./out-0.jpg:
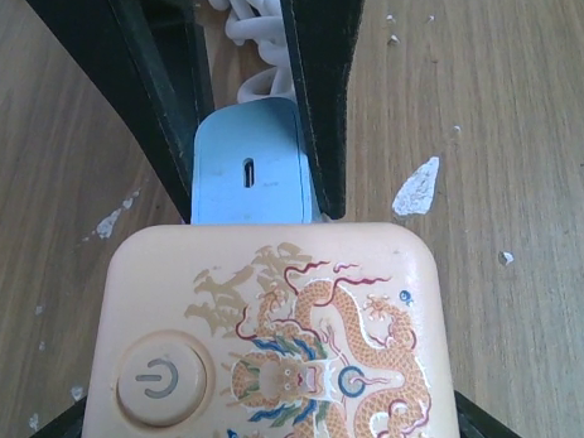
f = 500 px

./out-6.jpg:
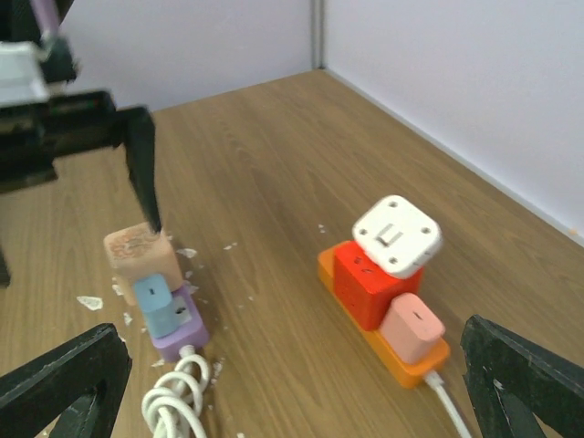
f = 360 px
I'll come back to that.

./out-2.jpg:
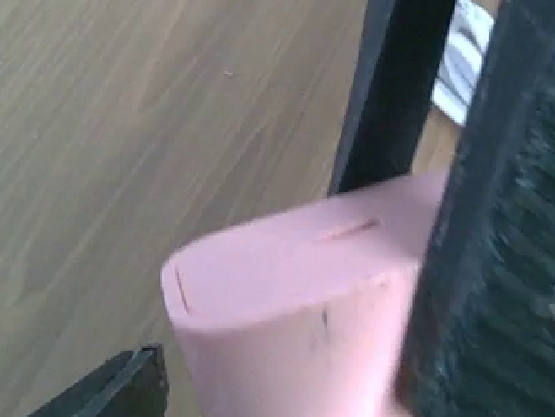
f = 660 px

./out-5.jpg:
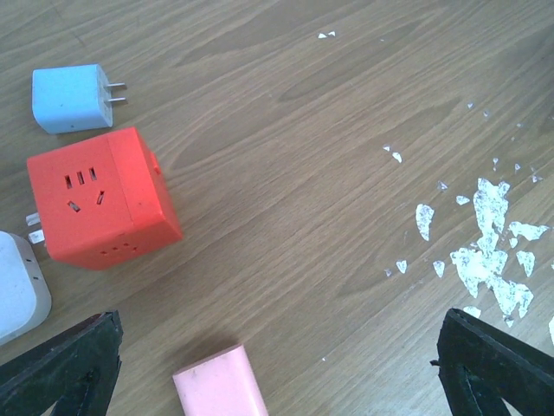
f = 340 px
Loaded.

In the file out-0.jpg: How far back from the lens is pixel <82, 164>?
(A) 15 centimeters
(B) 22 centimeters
B
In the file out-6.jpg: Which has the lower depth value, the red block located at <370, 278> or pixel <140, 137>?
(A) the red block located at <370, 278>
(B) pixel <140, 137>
B
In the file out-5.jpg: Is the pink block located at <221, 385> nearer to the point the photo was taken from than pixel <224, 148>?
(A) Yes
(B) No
A
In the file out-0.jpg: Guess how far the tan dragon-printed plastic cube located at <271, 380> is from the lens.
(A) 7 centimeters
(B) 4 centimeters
A
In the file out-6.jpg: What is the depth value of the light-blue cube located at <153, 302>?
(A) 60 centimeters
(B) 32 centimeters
B
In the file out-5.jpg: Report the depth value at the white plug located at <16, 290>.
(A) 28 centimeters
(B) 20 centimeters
B
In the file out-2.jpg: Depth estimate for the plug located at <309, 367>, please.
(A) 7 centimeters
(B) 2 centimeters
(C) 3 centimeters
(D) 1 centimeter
A
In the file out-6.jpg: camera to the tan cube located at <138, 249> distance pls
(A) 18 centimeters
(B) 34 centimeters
B
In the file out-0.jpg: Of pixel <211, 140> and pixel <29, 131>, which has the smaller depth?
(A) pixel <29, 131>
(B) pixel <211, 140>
B
